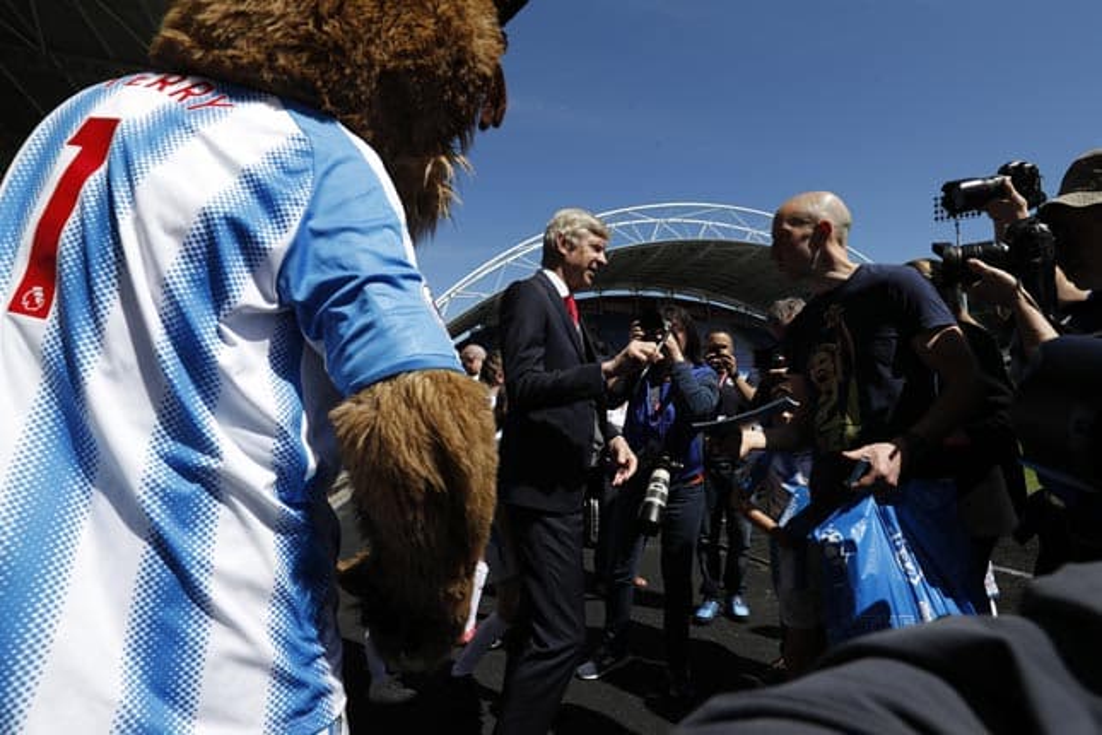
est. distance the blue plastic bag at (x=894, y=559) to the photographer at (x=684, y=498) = 1.38 m.
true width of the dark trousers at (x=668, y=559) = 0.34 m.
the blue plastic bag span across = 0.41 m.
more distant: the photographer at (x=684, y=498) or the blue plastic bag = The photographer.
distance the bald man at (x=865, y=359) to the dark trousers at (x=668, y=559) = 1.31 m.
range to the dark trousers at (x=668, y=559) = 3.11 m.
